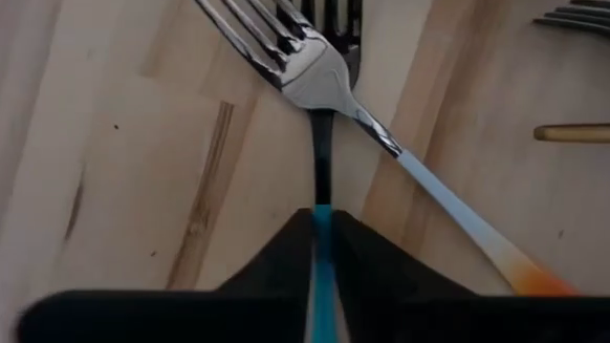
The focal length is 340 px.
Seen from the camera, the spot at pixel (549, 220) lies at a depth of 11.1 cm.
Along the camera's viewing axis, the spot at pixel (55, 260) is 11.0 cm out.
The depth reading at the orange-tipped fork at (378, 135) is 10.7 cm.
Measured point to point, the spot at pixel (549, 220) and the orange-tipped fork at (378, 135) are 6.2 cm apart.
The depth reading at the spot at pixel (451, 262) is 11.1 cm.
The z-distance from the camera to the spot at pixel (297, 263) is 6.9 cm.
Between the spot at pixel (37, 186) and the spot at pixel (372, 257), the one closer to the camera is the spot at pixel (372, 257).
